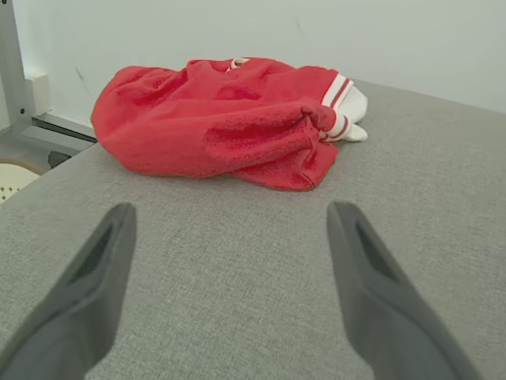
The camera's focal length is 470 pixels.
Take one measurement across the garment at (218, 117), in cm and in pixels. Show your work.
Physical span: about 22.9 cm
Opposite edges: (96, 104), (365, 133)
Apparent span = sqrt((365 - 96)^2 + (133 - 104)^2) = 271 px
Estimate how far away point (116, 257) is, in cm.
9.1
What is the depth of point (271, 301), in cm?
26.4
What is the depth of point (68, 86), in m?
1.02
